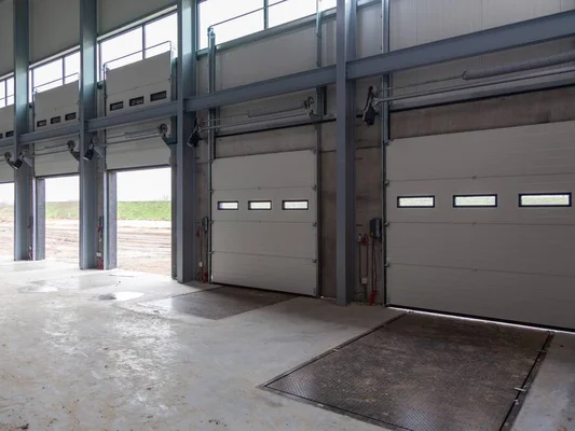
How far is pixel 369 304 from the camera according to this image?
25.0ft

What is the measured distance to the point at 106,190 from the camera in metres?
12.2

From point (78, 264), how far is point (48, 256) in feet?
13.4

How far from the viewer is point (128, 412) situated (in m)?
3.59

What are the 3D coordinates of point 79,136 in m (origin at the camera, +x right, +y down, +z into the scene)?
(-6.03, -2.30, 12.60)

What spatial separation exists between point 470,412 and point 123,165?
10.4m

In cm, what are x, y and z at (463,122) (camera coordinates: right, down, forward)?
(274, -146, 683)

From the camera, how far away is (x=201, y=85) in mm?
10128

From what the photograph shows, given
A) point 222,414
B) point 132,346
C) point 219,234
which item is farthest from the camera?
point 219,234

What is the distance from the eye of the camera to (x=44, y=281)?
1006cm

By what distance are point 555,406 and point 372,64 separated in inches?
217

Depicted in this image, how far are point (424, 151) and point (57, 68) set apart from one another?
40.5 ft

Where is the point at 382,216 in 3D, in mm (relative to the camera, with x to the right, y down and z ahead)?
(1638, 10, 7538)

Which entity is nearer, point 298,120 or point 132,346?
point 132,346

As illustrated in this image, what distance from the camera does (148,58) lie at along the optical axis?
10885mm

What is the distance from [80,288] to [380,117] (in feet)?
23.0

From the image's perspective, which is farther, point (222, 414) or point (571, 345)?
point (571, 345)

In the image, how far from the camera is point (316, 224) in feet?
27.2

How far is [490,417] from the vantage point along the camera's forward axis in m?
3.49

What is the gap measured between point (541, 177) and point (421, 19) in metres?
3.22

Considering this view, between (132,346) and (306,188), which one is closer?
(132,346)

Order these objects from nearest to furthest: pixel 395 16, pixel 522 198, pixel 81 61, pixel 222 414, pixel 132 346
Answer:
pixel 222 414
pixel 132 346
pixel 522 198
pixel 395 16
pixel 81 61

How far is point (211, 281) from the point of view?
992 centimetres
